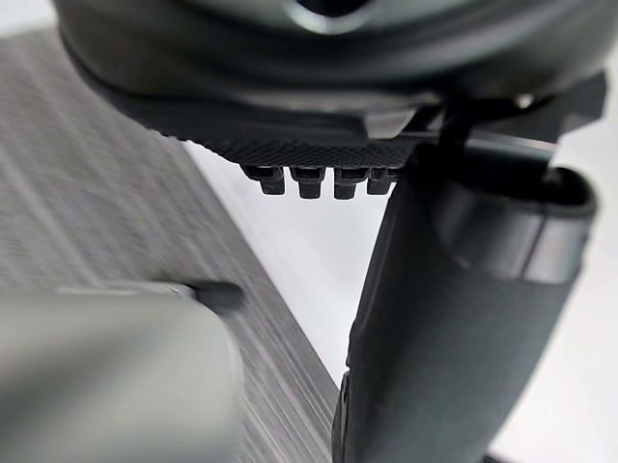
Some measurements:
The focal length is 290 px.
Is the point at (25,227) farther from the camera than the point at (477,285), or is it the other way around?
point at (25,227)
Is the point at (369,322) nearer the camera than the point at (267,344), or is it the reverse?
point at (369,322)
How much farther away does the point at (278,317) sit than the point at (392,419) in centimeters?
58.5
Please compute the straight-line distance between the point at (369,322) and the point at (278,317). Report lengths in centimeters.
61.0
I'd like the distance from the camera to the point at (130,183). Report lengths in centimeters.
55.3
